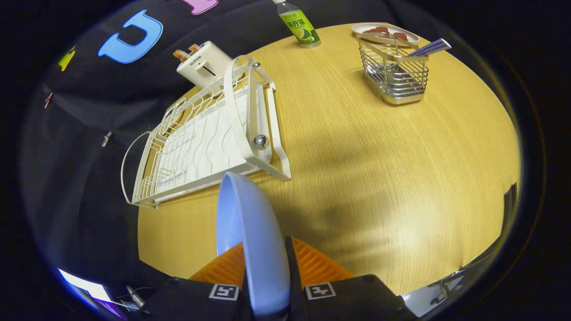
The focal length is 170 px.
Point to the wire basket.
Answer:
(397, 74)

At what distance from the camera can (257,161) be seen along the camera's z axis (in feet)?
0.57

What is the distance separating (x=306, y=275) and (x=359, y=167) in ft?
0.53

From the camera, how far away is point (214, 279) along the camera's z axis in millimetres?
67

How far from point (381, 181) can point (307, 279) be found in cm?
15.7

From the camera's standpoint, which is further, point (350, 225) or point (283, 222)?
point (283, 222)

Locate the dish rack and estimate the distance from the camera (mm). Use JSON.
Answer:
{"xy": [206, 140], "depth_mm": 347}

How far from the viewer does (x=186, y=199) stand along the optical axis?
0.32 meters

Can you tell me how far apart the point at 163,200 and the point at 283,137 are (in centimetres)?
35.6

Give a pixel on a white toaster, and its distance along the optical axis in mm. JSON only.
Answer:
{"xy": [202, 63], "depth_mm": 324}

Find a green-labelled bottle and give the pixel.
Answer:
(300, 22)

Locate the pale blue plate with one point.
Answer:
(252, 245)

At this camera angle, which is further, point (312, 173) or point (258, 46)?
point (258, 46)

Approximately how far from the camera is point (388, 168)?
0.18 meters

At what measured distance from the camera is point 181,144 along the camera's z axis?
1.283 feet

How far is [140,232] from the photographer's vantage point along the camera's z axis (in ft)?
1.29

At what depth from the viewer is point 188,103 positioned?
0.36 metres

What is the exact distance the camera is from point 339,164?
214mm

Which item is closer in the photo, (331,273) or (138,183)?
(331,273)

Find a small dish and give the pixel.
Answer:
(384, 32)

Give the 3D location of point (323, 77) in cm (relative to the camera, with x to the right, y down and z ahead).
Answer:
(7.9, -19.3, 30.4)

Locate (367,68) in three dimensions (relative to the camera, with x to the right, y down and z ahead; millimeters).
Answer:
(144, -184, 233)

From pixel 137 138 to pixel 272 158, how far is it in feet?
3.41
